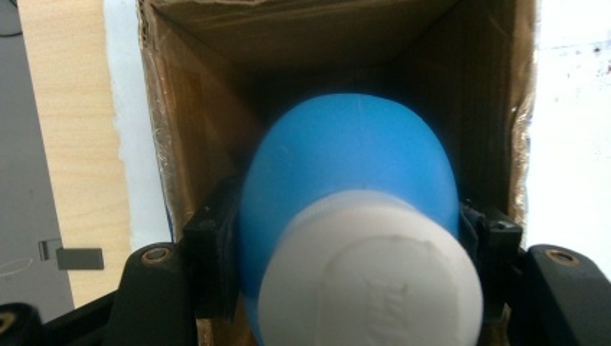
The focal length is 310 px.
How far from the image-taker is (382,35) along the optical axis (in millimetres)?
135

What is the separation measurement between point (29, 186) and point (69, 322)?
1256mm

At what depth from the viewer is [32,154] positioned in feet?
3.221

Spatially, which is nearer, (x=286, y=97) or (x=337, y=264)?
(x=337, y=264)

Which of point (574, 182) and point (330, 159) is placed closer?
point (330, 159)

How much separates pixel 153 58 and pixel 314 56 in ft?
0.323

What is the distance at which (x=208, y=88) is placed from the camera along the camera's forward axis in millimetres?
115

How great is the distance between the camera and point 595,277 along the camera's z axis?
0.197 ft

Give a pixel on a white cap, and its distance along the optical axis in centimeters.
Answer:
(371,281), 5.2 centimeters

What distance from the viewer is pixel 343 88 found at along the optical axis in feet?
0.759

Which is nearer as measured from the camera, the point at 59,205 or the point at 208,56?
the point at 208,56

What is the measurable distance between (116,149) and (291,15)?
244mm

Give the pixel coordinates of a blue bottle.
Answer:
(349, 188)

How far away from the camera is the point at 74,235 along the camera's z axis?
0.295 metres

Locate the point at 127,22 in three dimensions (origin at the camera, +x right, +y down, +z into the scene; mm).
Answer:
(-146, -123, 253)

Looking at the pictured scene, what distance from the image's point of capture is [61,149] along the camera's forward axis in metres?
0.284

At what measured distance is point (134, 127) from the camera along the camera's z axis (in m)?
0.266

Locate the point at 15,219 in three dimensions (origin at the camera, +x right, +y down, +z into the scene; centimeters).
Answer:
(-94.8, 15.1, 101.3)

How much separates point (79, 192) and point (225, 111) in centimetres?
23.8
